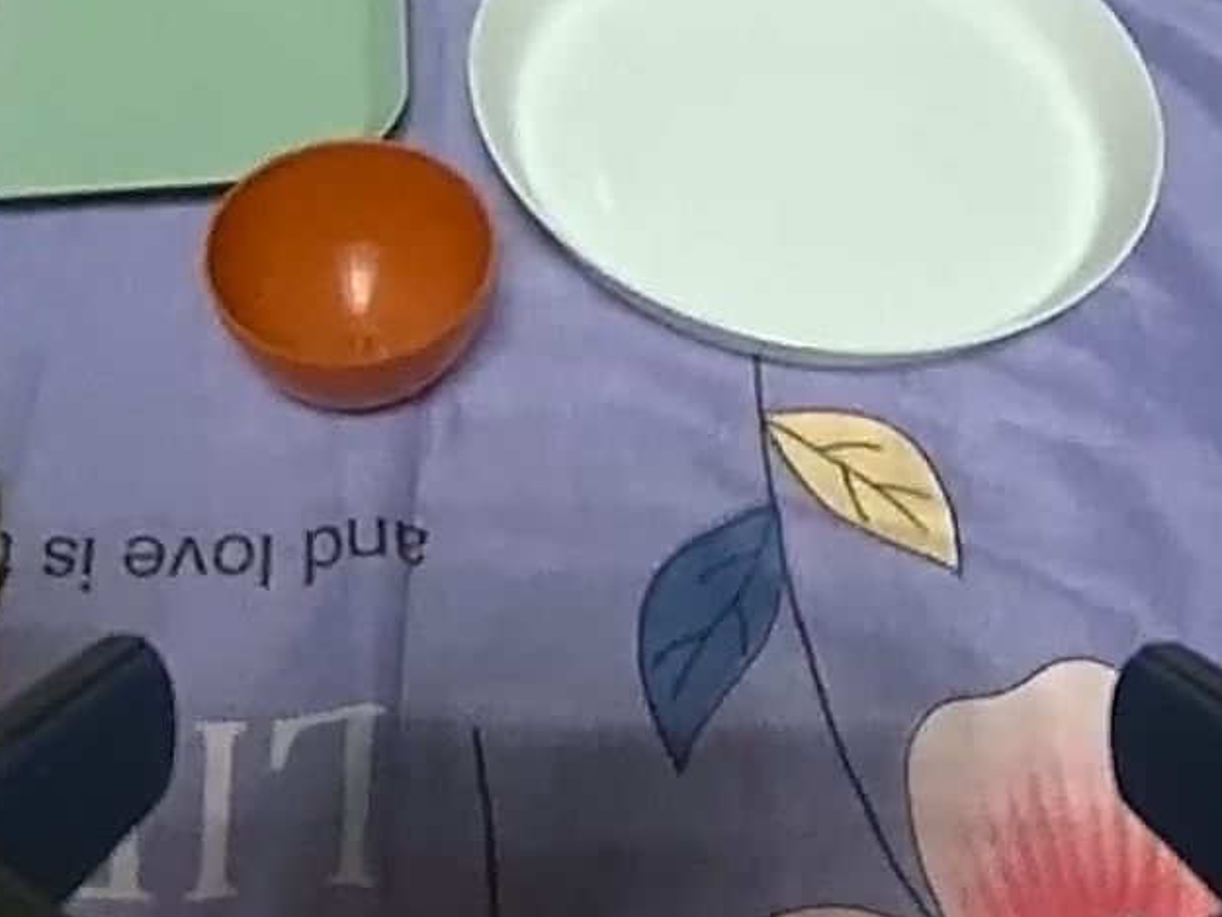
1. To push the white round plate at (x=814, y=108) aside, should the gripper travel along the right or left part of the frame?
right
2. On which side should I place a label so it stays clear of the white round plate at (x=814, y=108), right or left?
left
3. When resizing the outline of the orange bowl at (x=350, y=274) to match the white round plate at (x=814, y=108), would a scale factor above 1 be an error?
no
